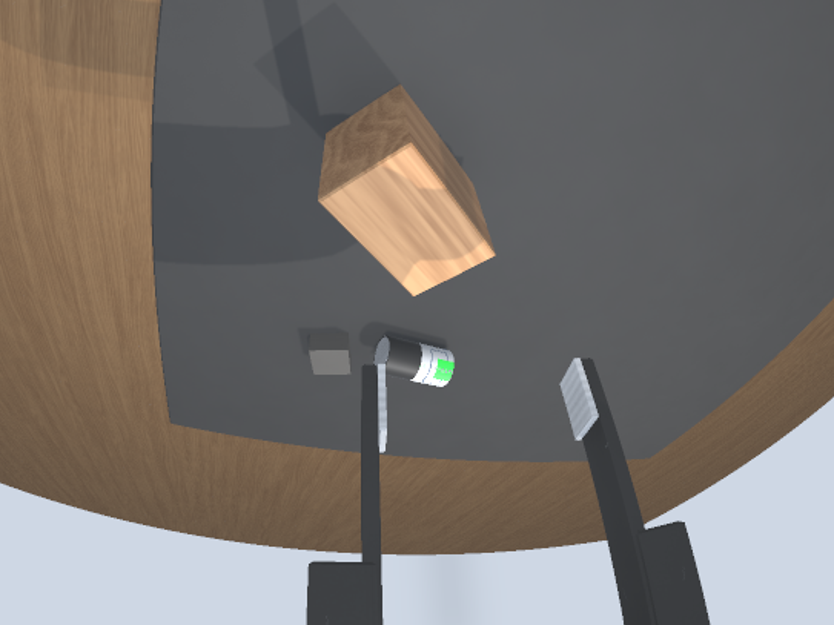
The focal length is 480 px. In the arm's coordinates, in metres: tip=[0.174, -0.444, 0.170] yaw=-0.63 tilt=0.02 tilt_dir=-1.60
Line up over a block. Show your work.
Block: pixel (403, 194)
Going straight down, the gripper lands at: (419, 104)
Gap right in the image ≈ -0.013 m
Gap up in the image ≈ -0.014 m
Image right, in the arm's axes = (cos(yaw), sin(yaw)) = (cos(-0.63), sin(-0.63)) = (0.808, -0.589)
Image up, in the arm's axes = (-sin(yaw), cos(yaw)) = (0.589, 0.808)
Move = gap right · image right + gap up · image up = -0.013 · (0.808, -0.589) + (-0.014) · (0.589, 0.808) = (-0.019, -0.004) m
New position = tip + move = (0.174, -0.444) + (-0.019, -0.004) = (0.155, -0.448) m
Length of the move = √((-0.019)² + (-0.004)²) = 0.019 m
Lined up before moving (within 0.02 m)? 0.019 < 0.02, so yes
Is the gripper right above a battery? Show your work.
Battery: pixel (415, 361)
Going straight down, the gripper lands at: (419, 104)
Gap right in the image ≈ 0.013 m
Gap up in the image ≈ -0.210 m
Image right, in the arm's axes = (cos(yaw), sin(yaw)) = (cos(-0.63), sin(-0.63)) = (0.808, -0.589)
Image up, in the arm's axes = (-sin(yaw), cos(yaw)) = (0.589, 0.808)
Move = gap right · image right + gap up · image up = 0.013 · (0.808, -0.589) + (-0.210) · (0.589, 0.808) = (-0.113, -0.177) m
New position = tip + move = (0.174, -0.444) + (-0.113, -0.177) = (0.061, -0.621) m
Length of the move = √((-0.113)² + (-0.177)²) = 0.210 m
Lined up (within 0.02 m)? 0.210 ≥ 0.02, so no
